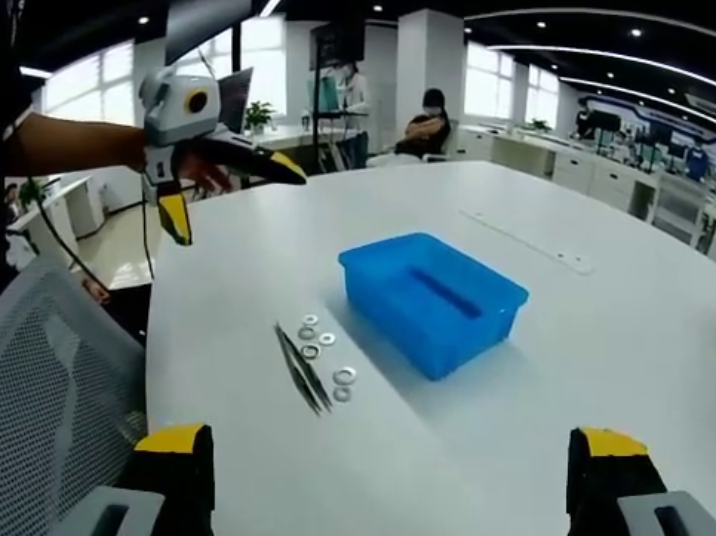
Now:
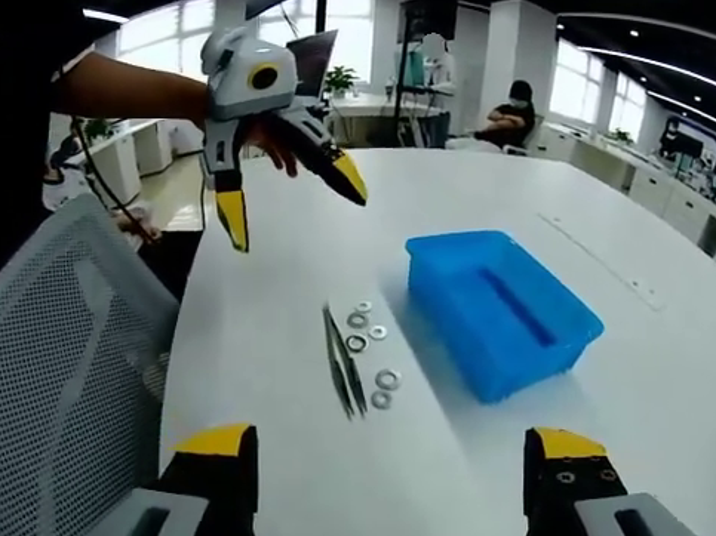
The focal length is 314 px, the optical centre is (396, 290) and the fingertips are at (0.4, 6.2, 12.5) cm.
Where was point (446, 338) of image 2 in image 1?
[390, 333]
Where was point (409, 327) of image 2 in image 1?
[355, 330]
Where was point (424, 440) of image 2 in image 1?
[386, 422]
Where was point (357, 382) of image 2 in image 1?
[317, 382]
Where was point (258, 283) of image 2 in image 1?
[209, 314]
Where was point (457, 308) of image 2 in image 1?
[394, 305]
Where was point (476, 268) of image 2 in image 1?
[407, 269]
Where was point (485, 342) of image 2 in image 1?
[423, 329]
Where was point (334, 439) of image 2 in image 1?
[306, 434]
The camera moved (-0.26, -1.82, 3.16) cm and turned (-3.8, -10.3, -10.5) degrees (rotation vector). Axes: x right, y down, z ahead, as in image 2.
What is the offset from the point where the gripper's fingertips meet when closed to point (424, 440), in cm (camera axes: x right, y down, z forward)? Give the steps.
Same point in image 1: (386, 422)
Lens distortion: too large to triangulate
Depth ≈ 19.6 cm
Right of the camera ≈ 1.9 cm
Down from the camera ≈ 10.2 cm
From the fingertips = (right, down, depth) - fingertips = (1.9, 10.2, 19.6) - (0.4, 6.2, 12.5) = (1.5, 4.0, 7.1) cm
Would the fingertips close on that exact spot? no
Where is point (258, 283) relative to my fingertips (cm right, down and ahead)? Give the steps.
Same point in image 1: (209, 314)
Lens distortion: too large to triangulate
Depth ≈ 31.2 cm
Right of the camera ≈ -14.7 cm
Down from the camera ≈ -0.8 cm
From the fingertips = (right, down, depth) - fingertips = (-14.7, -0.8, 31.2) - (0.4, 6.2, 12.5) = (-15.1, -7.0, 18.7) cm
Would the fingertips close on that exact spot? no
